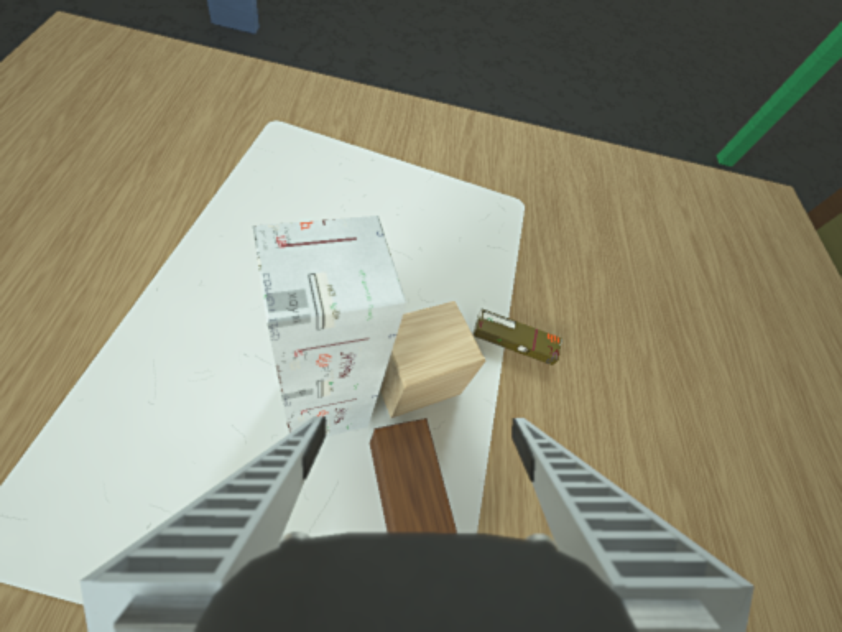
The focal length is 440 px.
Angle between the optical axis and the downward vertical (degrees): 33
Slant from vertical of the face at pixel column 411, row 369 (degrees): 90
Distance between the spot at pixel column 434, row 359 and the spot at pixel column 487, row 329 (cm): 7.8
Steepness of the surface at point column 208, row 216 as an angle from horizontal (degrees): 2
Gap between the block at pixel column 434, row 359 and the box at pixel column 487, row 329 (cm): 2.7
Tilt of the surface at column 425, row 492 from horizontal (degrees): 0
